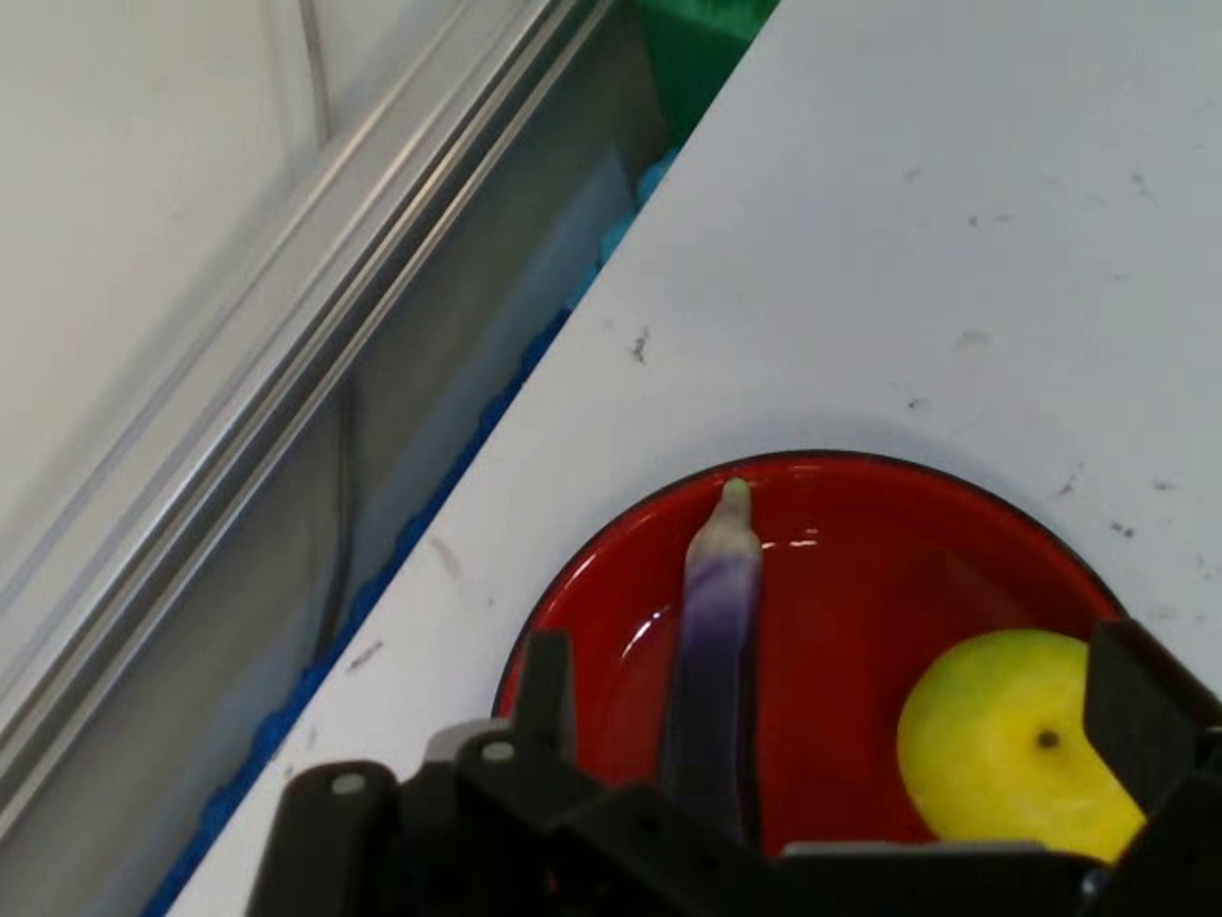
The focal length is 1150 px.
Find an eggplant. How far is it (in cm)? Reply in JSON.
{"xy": [716, 640], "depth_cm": 43.6}
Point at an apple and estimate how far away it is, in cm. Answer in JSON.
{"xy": [993, 747], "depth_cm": 36.8}
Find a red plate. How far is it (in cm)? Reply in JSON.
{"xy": [841, 537], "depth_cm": 46.5}
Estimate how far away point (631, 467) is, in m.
0.508
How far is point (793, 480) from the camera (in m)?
0.455
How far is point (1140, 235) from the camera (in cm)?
50.1
